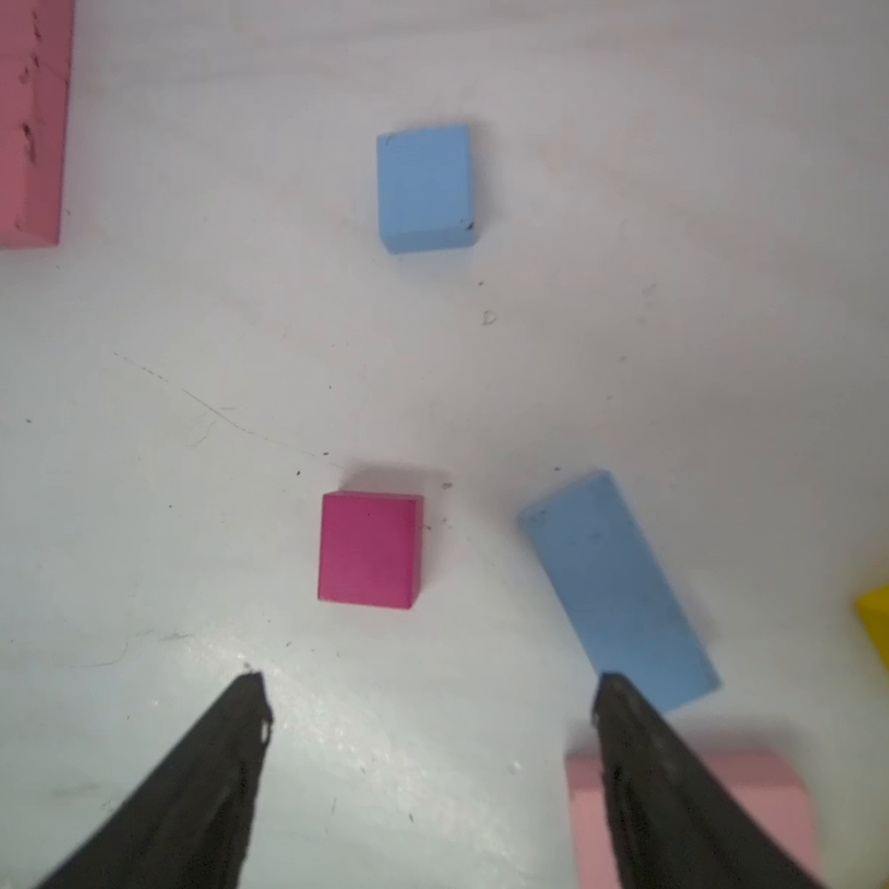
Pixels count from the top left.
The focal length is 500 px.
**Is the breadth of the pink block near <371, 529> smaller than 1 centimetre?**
No

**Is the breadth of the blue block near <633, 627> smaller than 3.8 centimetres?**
Yes

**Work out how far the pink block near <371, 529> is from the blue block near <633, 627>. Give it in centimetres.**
7.6 centimetres

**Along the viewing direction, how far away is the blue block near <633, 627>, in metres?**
0.135 metres

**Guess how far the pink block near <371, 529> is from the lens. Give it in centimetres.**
14.3 centimetres

